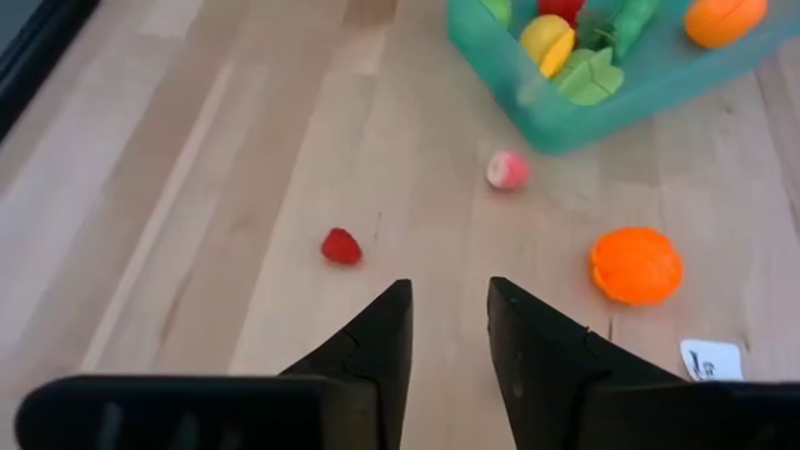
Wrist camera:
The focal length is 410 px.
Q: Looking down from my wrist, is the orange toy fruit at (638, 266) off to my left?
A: No.
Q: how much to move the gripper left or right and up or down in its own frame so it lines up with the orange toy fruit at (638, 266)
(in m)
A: Aligning the claw with the orange toy fruit at (638, 266) in the gripper's frame takes 0.133 meters right and 0.050 meters down.
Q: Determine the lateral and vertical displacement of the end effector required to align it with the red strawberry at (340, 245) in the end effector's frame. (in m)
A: The sideways and vertical offset from the gripper's axis to the red strawberry at (340, 245) is 0.052 meters left and 0.046 meters down.
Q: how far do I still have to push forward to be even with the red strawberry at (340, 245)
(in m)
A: 0.149 meters in the pointing direction.
